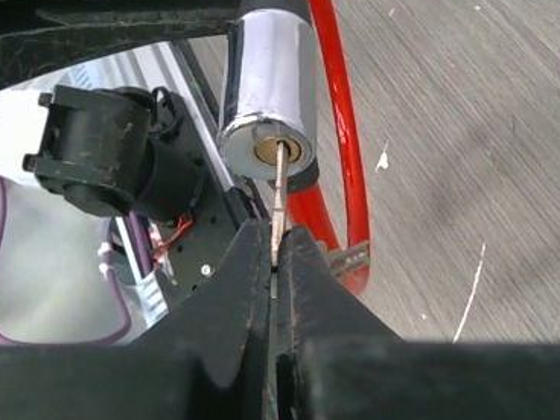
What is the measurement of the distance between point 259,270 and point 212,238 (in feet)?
1.400

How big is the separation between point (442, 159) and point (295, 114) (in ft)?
1.009

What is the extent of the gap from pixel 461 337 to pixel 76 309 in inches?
14.51

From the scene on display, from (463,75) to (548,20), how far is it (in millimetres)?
65

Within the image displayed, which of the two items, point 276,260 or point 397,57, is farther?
point 397,57

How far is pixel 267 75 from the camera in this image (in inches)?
6.19

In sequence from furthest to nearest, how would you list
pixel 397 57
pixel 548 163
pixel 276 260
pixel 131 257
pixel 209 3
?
pixel 131 257 → pixel 397 57 → pixel 548 163 → pixel 209 3 → pixel 276 260

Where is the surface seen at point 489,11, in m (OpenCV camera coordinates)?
(0.146, -0.139, 0.448)

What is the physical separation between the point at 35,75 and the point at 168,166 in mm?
334

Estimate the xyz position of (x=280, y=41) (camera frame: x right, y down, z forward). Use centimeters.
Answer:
(0.0, -4.3, 16.4)

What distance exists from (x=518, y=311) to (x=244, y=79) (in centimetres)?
28.9

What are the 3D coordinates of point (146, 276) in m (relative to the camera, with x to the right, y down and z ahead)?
(-0.114, 0.056, 0.572)

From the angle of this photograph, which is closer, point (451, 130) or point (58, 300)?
point (451, 130)

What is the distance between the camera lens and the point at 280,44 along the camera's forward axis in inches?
6.42

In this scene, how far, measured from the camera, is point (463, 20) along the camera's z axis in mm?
458

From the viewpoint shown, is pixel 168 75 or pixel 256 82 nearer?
pixel 256 82

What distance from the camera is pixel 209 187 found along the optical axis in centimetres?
55.0

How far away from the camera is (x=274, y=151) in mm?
157

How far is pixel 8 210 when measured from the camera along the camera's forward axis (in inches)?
29.02

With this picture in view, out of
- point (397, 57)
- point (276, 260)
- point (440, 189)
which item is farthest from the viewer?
point (397, 57)

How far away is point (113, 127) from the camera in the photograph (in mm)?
460

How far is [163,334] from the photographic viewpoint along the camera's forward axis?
8.5 centimetres

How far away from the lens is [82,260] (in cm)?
63.5
